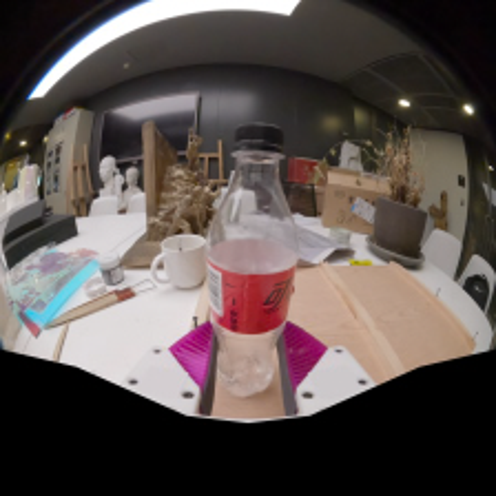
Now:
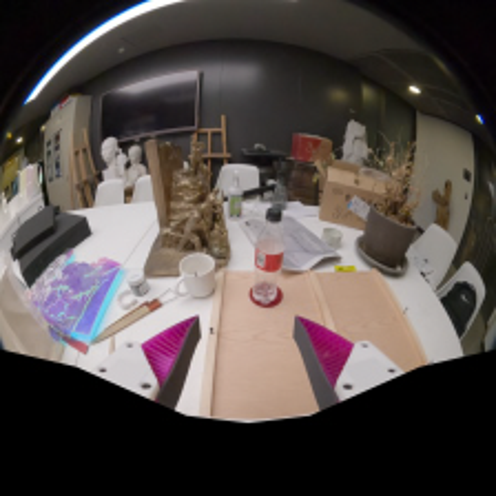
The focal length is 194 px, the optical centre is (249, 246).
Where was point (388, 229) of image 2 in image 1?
[400, 214]
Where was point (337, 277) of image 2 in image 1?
[355, 270]
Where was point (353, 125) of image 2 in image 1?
[347, 145]
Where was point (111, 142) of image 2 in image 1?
[110, 162]
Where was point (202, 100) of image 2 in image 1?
[200, 125]
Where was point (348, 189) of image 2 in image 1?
[351, 191]
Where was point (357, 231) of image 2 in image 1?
[364, 234]
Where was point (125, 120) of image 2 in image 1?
[124, 141]
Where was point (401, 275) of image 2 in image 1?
[421, 268]
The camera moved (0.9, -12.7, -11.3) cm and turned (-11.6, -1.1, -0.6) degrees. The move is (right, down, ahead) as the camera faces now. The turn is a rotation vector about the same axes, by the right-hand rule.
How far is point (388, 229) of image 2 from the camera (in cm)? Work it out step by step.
Same point in image 1: (400, 214)
Lens distortion: too large to triangulate
Estimated depth ≈ 53.9 cm
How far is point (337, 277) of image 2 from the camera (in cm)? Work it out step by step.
Same point in image 1: (355, 270)
Lens distortion: too large to triangulate
Estimated depth ≈ 57.7 cm
